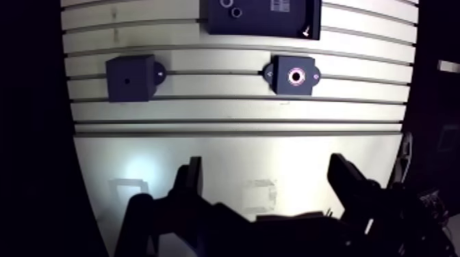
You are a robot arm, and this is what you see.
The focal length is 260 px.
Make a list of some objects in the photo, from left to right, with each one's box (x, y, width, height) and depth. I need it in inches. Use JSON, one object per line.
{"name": "black box with ring", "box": [207, 0, 115, 40], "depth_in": 17.8}
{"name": "black box with ring", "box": [264, 56, 57, 40], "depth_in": 19.0}

